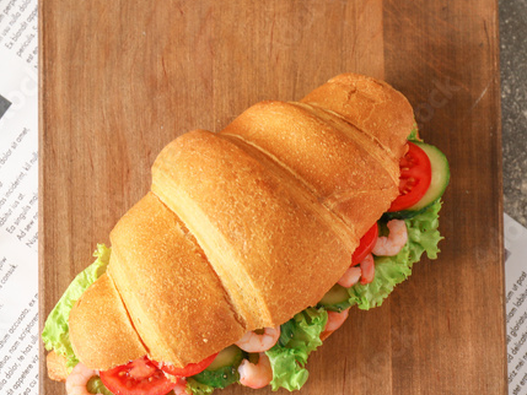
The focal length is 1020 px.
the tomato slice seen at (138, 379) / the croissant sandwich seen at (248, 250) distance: 8.1 centimeters
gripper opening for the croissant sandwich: 8.5 centimeters
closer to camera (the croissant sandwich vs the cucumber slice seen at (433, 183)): The croissant sandwich
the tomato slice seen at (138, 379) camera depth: 38.1 centimeters
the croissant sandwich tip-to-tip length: 14.9 centimeters
